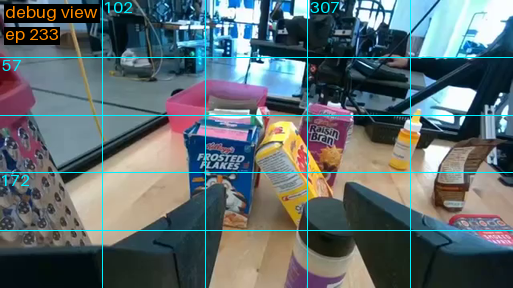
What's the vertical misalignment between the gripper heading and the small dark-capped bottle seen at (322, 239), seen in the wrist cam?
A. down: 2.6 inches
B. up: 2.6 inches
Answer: A.
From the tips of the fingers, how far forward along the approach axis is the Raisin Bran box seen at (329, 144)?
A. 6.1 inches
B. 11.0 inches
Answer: B.
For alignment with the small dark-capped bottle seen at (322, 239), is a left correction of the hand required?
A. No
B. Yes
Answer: A.
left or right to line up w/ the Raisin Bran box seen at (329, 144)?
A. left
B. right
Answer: B.
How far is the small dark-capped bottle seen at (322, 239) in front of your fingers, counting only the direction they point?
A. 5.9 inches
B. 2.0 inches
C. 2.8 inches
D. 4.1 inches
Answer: B.
